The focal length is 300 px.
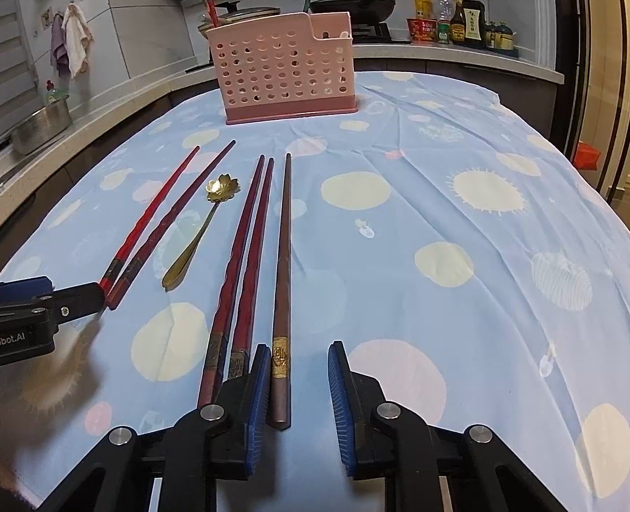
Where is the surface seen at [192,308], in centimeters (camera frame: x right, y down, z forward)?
(-6.5, 2.7, 15.2)

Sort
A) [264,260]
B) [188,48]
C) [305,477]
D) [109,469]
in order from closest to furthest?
1. [109,469]
2. [305,477]
3. [264,260]
4. [188,48]

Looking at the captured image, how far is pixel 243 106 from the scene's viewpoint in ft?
1.238

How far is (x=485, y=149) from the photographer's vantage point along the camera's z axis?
10.56 inches

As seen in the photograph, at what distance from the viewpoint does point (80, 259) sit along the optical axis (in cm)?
20.4

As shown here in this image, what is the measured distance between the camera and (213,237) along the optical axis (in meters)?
0.197

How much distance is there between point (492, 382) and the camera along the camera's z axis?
10.5cm

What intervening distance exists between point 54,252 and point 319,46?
0.377 m

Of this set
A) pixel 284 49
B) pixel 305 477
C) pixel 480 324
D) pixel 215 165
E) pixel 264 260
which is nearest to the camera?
pixel 305 477

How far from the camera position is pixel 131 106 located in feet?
2.063

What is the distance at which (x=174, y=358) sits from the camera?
5.10 inches

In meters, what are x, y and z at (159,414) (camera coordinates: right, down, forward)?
(-0.068, 0.068, 0.108)

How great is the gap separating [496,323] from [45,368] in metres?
0.258

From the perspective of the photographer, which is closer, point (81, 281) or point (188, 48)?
point (81, 281)

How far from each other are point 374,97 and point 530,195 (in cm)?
29.8

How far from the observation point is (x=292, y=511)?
7.8 cm

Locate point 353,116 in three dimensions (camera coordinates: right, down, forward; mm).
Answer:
(49, -177, 357)

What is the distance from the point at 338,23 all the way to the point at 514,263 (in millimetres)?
382

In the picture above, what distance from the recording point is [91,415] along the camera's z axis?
0.105 m

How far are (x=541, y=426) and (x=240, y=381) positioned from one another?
0.122 metres

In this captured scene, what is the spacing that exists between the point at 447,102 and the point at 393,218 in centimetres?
33.7

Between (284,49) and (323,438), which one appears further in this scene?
(284,49)

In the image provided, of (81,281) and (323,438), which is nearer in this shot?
(323,438)
